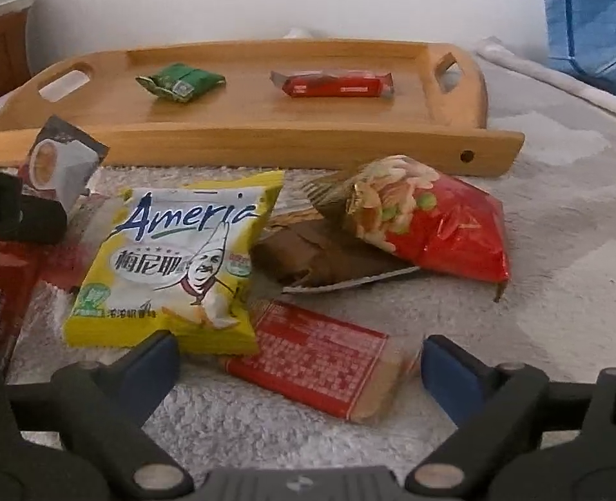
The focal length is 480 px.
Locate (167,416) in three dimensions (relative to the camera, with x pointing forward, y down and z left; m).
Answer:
(0.148, 0.056, 0.046)

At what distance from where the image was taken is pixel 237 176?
263mm

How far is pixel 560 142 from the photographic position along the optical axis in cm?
30.1

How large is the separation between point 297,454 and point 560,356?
0.10 m

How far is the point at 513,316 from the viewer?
0.17m

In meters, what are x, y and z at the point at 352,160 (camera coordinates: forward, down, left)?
(0.258, -0.049, -0.024)

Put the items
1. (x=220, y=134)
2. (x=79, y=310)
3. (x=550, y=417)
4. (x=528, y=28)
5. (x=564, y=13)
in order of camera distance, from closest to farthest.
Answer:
(x=550, y=417), (x=79, y=310), (x=220, y=134), (x=564, y=13), (x=528, y=28)

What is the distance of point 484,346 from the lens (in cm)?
16.4

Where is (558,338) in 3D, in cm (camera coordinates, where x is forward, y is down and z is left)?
(16.3, 3.4, -9.5)

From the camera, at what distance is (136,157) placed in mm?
275

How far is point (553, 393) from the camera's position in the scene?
0.08 metres

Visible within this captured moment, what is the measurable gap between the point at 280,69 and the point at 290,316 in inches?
12.26

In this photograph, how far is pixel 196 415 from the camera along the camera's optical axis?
15.0cm

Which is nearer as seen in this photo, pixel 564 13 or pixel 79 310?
pixel 79 310

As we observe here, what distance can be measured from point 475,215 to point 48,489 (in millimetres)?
161

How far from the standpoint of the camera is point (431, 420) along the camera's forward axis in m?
0.15

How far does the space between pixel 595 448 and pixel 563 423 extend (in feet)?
0.07

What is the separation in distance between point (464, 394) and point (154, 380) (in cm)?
7.5

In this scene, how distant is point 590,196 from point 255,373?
0.20 metres

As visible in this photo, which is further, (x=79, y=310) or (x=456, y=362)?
(x=79, y=310)

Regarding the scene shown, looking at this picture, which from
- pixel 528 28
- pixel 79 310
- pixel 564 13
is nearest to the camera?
pixel 79 310

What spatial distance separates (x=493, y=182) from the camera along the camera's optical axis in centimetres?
24.8

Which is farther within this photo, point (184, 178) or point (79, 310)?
point (184, 178)
